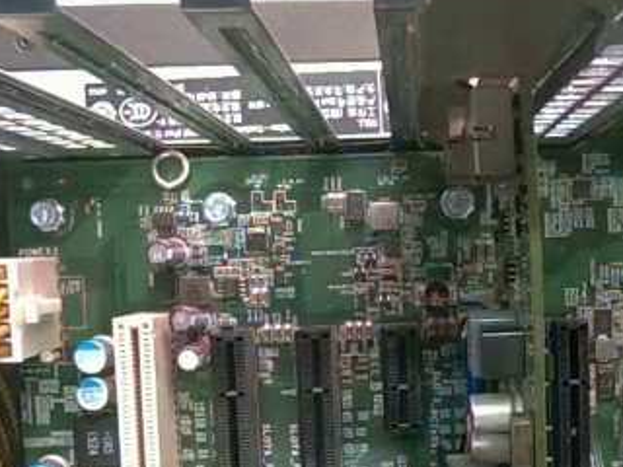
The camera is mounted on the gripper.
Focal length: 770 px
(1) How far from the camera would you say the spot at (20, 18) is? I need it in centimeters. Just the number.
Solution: 9.1
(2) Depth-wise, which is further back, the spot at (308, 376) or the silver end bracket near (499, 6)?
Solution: spot at (308, 376)
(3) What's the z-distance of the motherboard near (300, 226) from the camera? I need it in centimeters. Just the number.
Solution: 19.2
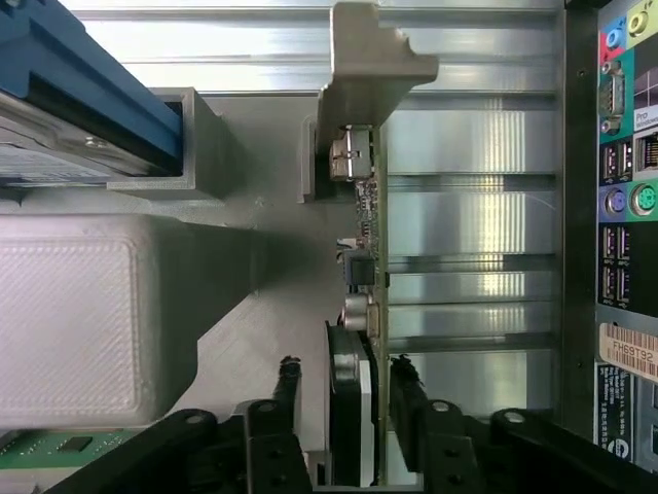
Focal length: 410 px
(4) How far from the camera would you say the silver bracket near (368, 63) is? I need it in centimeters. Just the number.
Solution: 7.0
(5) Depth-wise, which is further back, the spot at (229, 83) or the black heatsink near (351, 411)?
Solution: spot at (229, 83)
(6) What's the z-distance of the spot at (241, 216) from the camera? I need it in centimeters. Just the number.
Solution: 19.1
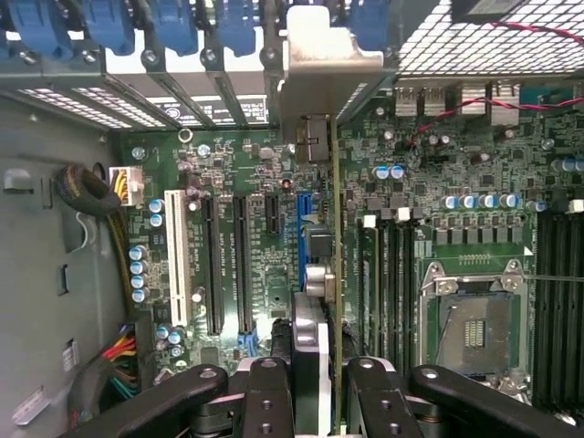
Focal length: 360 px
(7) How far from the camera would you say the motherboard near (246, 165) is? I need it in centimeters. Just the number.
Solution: 23.3
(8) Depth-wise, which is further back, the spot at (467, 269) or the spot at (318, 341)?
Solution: spot at (467, 269)
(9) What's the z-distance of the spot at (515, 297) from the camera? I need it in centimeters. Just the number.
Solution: 24.5
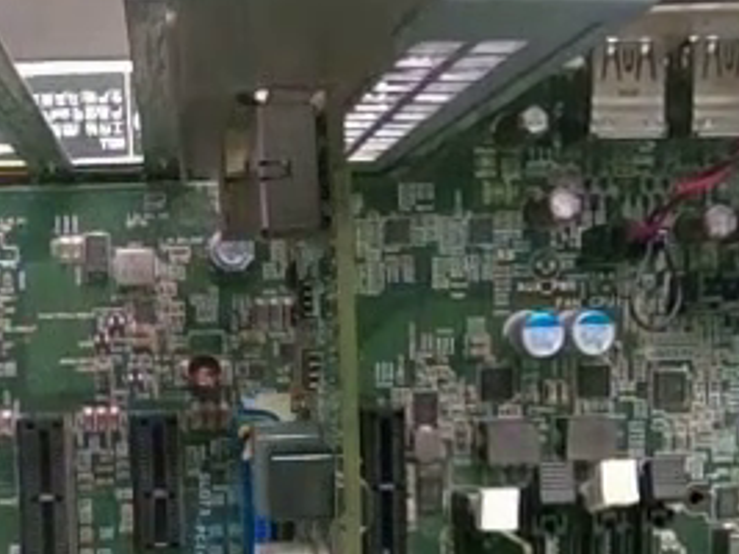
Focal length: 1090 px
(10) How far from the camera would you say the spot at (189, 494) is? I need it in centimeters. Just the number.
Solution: 20.0
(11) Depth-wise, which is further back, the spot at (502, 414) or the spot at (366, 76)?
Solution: spot at (502, 414)
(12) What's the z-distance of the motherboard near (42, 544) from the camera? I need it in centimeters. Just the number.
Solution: 19.2
